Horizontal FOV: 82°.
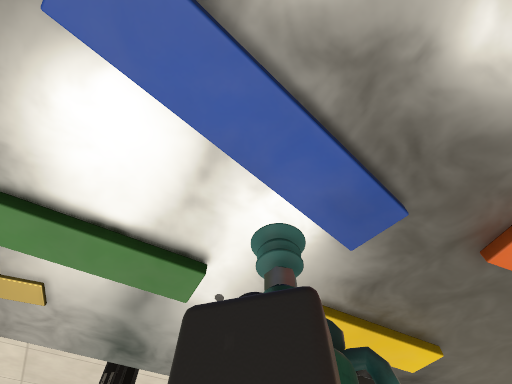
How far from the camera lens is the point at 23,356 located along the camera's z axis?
2149mm

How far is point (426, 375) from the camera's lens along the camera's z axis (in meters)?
0.44

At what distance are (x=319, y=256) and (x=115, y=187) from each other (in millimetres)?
198

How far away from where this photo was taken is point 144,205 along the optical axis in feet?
0.84

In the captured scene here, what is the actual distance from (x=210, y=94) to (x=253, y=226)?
0.13 meters

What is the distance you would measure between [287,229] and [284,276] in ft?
0.07

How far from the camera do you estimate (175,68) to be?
0.583 ft

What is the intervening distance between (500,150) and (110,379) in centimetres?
124.5

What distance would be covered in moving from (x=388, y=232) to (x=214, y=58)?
212 mm

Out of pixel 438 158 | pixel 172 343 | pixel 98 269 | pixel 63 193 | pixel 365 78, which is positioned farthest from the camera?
pixel 172 343

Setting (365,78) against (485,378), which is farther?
(485,378)

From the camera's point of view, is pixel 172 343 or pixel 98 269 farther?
pixel 172 343

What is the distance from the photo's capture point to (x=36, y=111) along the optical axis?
0.21m

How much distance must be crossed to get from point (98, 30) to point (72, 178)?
126 mm

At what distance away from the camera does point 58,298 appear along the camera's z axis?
0.34 m

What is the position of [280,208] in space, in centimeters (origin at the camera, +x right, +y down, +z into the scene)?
(2.1, 1.4, 25.7)

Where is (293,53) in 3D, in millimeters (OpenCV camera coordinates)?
(24, -88, 185)

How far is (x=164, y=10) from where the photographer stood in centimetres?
16.1

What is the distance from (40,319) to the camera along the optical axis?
359mm

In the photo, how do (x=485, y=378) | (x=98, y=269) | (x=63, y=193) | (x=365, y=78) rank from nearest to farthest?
(x=365, y=78) < (x=63, y=193) < (x=98, y=269) < (x=485, y=378)

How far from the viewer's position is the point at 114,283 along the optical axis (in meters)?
0.32

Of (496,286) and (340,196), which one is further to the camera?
(496,286)

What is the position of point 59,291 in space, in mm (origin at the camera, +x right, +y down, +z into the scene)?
(-219, 111, 327)
